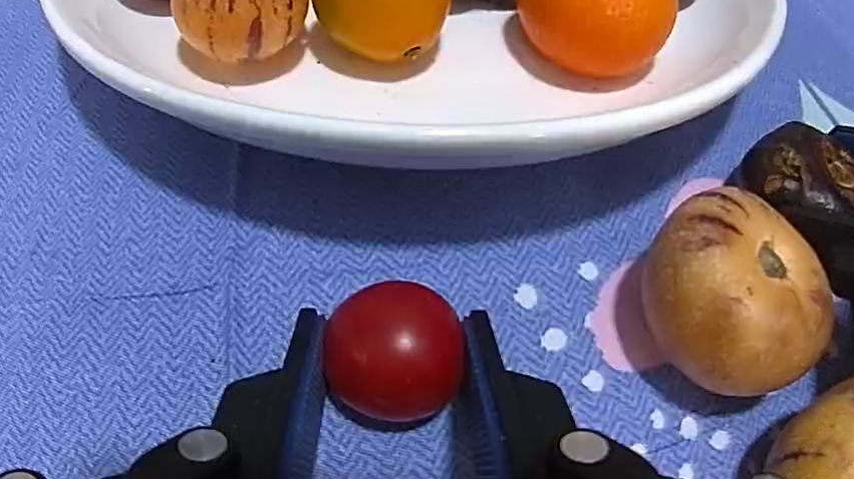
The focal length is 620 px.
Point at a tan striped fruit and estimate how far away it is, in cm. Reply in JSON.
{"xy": [737, 303], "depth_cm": 10.2}
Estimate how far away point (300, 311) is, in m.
0.132
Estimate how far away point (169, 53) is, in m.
0.171
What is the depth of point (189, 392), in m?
0.119
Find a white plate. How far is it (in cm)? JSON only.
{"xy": [722, 82], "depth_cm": 12.7}
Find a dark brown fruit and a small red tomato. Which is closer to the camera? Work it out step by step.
Dark brown fruit: at (802, 167), depth ≈ 13.5 cm
Small red tomato: at (392, 350), depth ≈ 10.6 cm
Comparison: 10.6 < 13.5
Closer: small red tomato
